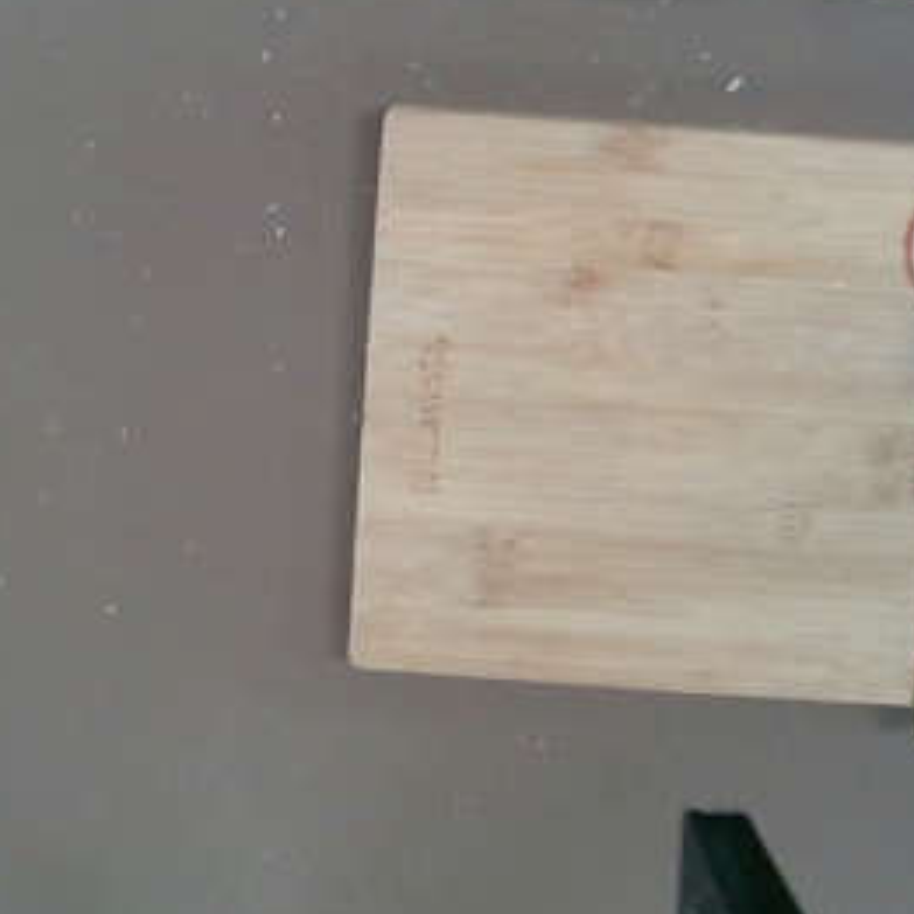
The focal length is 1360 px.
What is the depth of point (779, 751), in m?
0.601
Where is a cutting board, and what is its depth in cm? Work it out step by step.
Location: (761, 407)
Edge pixels: (770, 697), (812, 138)
Size in pixels = √((812 - 770)² + (697 - 138)²) = 561 px
Physical size ≈ 23.7 cm
Distance from the camera = focal length · physical size / size in pixels = 1360 · 23.7 / 561 = 57.5 cm
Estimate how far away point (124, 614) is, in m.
0.591
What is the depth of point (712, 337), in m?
0.532
